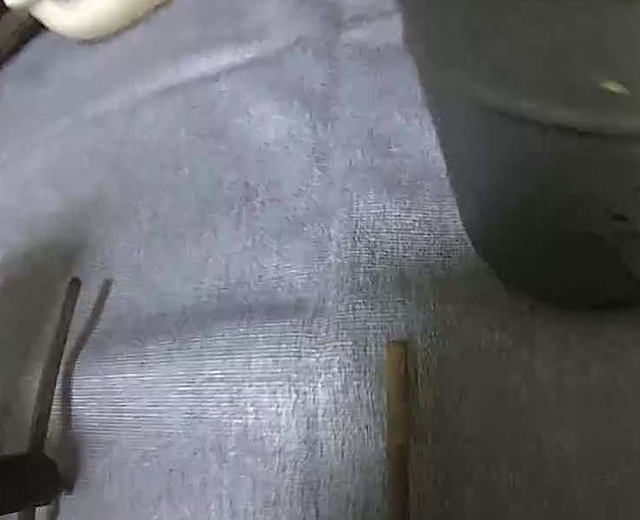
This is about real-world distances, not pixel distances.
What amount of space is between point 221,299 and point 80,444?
0.07m

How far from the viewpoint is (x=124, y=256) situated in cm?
21.5

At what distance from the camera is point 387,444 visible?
132mm

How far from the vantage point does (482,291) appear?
14.5 centimetres

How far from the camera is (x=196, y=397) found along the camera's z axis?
0.535 ft

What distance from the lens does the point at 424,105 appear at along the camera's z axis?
196 mm

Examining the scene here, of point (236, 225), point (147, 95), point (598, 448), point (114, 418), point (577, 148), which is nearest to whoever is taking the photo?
point (577, 148)

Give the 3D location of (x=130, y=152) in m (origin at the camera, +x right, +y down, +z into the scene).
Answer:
(-0.095, -0.059, 0.259)

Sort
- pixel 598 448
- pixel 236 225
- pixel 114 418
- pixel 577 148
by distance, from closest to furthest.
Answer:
pixel 577 148 < pixel 598 448 < pixel 114 418 < pixel 236 225

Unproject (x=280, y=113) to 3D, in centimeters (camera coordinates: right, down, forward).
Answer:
(-1.8, -6.3, 22.4)

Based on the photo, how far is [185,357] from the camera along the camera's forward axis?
17.3 centimetres

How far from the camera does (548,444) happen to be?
0.382 feet

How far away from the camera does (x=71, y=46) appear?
412mm

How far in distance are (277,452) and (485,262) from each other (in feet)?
0.26

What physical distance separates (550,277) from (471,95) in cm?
5.7

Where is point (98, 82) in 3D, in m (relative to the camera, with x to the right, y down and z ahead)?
(-0.151, -0.130, 0.334)

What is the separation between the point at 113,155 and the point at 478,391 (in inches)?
8.65

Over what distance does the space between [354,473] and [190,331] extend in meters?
0.08

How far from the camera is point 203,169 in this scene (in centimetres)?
22.3

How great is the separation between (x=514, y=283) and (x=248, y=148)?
12.5cm

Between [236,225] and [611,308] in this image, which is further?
[236,225]

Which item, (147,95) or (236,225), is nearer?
(236,225)

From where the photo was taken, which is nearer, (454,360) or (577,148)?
(577,148)
